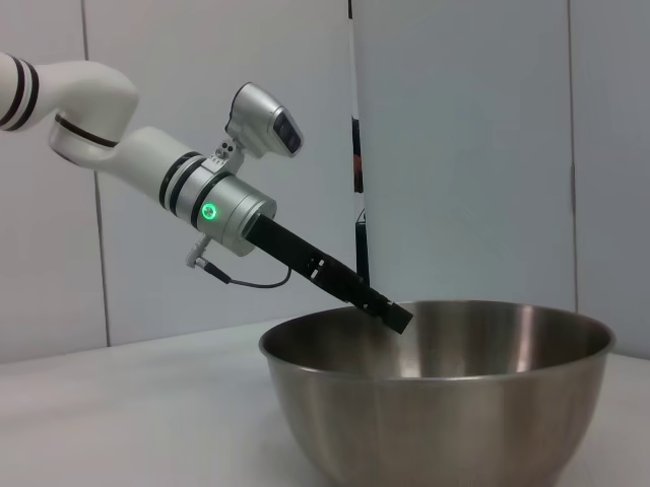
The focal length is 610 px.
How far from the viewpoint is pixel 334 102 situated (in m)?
0.982

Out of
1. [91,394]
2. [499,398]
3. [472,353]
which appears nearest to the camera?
[499,398]

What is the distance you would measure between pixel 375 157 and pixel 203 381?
1.585 ft

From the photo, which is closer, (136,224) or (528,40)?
(528,40)

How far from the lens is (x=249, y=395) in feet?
1.934

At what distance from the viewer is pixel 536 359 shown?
1.435ft

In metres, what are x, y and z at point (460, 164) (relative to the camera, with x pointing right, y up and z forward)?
(0.173, 0.108, 0.829)

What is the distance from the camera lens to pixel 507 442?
30.5 centimetres

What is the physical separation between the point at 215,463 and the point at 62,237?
0.471 m

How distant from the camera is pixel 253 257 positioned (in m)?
0.933

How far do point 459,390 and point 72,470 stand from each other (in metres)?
0.295

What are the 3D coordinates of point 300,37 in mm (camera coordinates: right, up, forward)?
(-48, 317, 940)

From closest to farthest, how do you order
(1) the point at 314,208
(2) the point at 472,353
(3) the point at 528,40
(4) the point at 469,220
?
(2) the point at 472,353 < (3) the point at 528,40 < (4) the point at 469,220 < (1) the point at 314,208

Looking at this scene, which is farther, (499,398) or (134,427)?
(134,427)

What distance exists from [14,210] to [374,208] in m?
0.517

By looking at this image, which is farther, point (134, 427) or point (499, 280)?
point (499, 280)

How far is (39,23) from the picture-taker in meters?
0.756

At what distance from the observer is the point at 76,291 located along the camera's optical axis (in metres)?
0.806

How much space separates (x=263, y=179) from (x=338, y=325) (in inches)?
19.17

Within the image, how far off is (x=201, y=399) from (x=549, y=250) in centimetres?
43.1

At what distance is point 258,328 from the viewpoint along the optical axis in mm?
907

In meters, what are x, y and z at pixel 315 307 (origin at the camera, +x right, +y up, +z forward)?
(-0.027, -0.103, 1.000)

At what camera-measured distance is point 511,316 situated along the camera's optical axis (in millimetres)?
460
